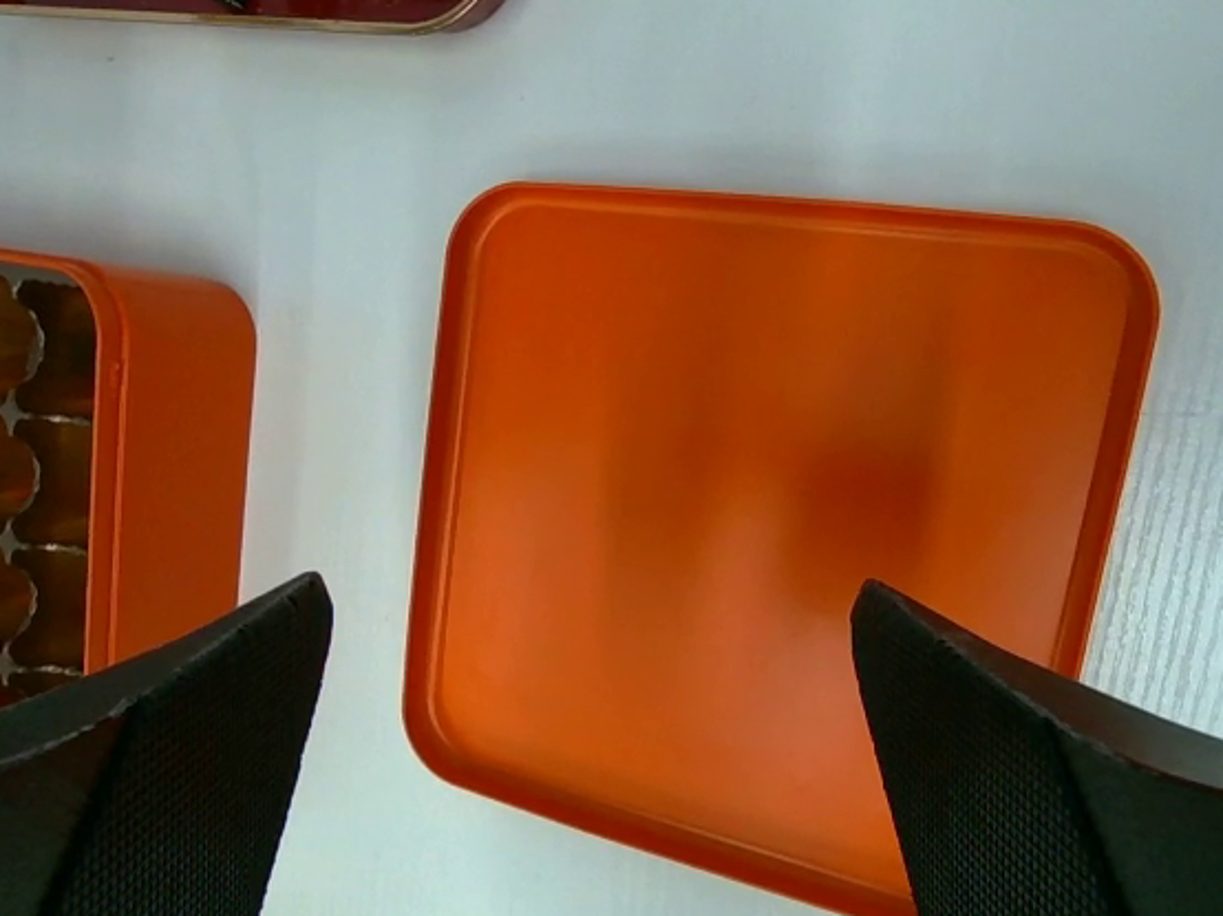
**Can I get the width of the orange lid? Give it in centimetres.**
roughly 19.1cm

